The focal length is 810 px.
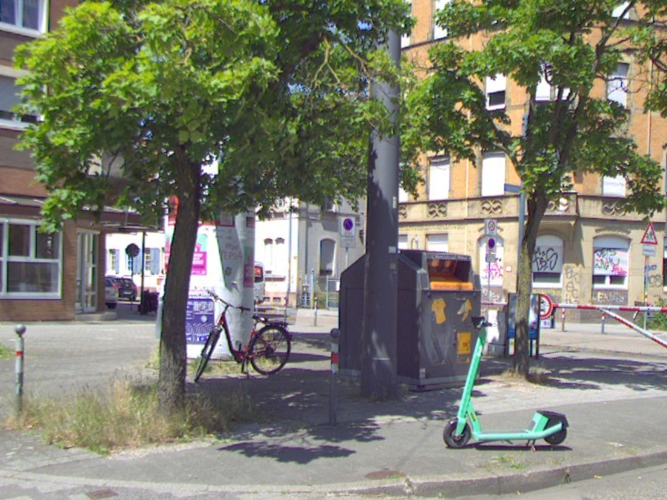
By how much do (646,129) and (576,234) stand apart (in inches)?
203

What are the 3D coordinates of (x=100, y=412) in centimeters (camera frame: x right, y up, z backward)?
(-216, -146, -750)

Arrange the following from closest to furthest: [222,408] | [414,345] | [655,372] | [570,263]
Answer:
[222,408]
[414,345]
[655,372]
[570,263]

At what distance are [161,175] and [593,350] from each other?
42.6 feet

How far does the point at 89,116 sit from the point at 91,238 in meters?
20.5

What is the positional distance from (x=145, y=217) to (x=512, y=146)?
6.61 m

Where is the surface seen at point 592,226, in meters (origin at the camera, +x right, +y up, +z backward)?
(10.17, 0.86, -31.80)

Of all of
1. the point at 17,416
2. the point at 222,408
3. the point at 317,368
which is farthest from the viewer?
the point at 317,368

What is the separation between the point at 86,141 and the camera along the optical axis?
7.62 metres

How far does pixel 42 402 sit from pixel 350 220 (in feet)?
122

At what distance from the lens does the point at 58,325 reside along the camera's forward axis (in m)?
23.0

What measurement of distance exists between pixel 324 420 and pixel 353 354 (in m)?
2.99

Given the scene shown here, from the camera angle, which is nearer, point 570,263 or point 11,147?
point 11,147

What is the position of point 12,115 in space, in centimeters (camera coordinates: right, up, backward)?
(-341, 137, -876)

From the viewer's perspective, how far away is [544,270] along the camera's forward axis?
32197 mm

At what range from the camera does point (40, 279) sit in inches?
955

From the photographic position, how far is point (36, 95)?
26.1ft

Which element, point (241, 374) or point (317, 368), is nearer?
point (241, 374)

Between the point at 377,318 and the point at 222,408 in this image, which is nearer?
the point at 222,408

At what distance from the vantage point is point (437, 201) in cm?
3541

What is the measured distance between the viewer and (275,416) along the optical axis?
8379 millimetres

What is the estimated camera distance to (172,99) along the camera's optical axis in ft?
22.8

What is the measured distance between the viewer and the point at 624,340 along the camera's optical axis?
2250 cm
